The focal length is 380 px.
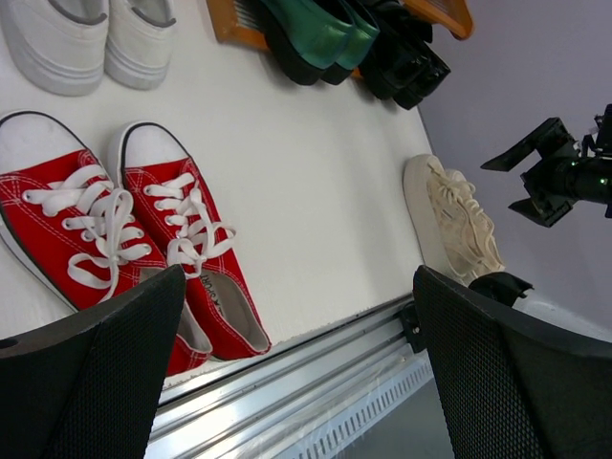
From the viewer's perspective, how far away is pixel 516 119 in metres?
0.791

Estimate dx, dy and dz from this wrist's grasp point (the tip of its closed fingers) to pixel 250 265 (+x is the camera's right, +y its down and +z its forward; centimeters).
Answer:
(-6.2, 2.1, 28.6)

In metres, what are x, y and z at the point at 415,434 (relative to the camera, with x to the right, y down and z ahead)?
(0.159, 0.297, 0.544)

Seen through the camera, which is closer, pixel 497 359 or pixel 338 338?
pixel 497 359

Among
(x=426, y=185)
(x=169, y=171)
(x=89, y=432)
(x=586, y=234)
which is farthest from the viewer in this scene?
(x=586, y=234)

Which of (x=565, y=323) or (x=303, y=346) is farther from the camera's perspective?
(x=565, y=323)

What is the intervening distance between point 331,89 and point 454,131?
0.395 meters

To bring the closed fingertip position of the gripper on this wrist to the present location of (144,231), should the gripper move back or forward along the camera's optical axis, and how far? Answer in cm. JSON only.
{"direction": "forward", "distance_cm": 15.3}

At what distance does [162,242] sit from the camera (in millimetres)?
327

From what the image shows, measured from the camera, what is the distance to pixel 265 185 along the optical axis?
48.3 centimetres

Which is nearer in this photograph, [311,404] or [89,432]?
[89,432]

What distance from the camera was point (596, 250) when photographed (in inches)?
28.65

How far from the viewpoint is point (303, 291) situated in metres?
0.479

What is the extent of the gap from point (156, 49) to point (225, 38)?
153 millimetres

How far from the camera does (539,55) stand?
0.746m

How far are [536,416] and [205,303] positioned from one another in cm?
28.5

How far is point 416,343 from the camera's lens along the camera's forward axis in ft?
1.926

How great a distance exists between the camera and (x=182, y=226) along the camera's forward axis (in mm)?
340

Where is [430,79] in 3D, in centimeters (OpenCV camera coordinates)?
(22.9, -28.0, 69.0)

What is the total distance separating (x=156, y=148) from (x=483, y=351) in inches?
13.08

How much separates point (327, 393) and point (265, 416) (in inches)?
3.67

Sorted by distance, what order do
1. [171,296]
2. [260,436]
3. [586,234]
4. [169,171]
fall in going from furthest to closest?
[586,234], [260,436], [169,171], [171,296]

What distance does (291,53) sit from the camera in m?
0.501

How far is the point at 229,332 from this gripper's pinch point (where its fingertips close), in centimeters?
20.0

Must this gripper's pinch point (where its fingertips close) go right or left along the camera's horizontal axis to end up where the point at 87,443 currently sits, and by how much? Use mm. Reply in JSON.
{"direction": "left", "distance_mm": 45}

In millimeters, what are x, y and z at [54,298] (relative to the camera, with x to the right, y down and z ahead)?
(-205, 55, 301)

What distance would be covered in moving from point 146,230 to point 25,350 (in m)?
0.276
